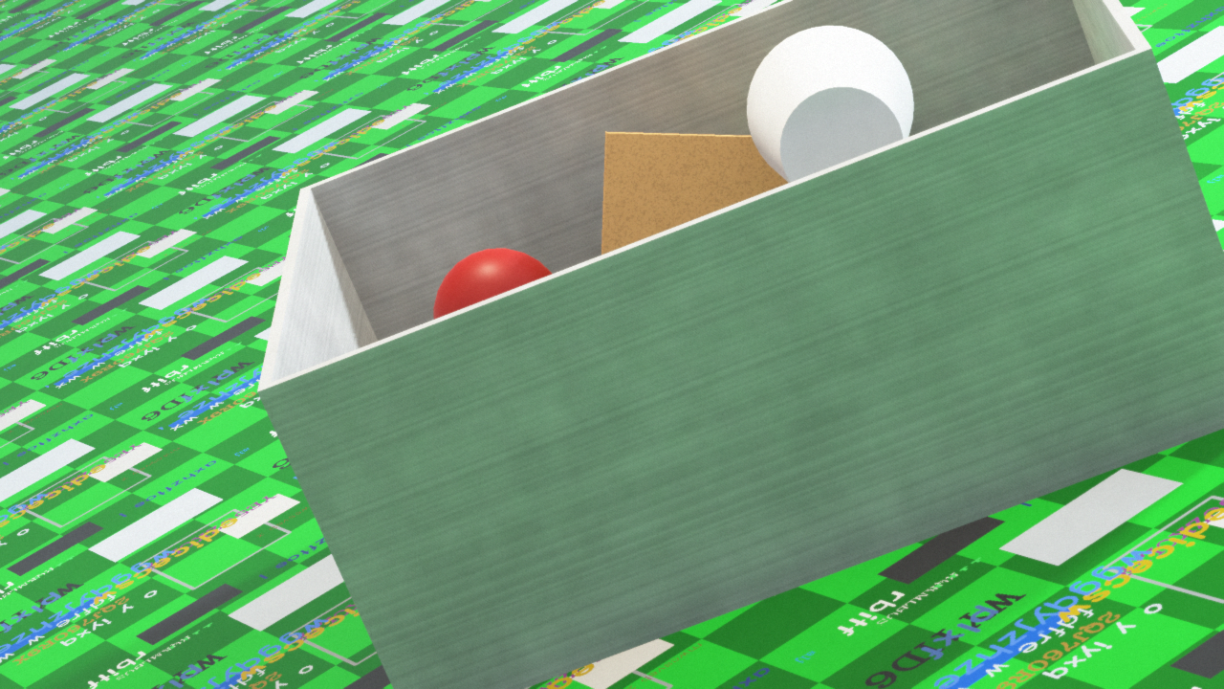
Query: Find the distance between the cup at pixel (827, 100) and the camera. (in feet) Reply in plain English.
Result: I'd estimate 4.9 ft.
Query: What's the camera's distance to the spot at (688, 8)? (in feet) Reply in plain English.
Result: About 8.2 ft from the camera.
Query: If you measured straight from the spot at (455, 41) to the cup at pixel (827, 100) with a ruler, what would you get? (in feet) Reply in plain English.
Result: It comes to 4.0 ft.
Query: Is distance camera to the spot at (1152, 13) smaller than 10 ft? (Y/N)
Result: Y
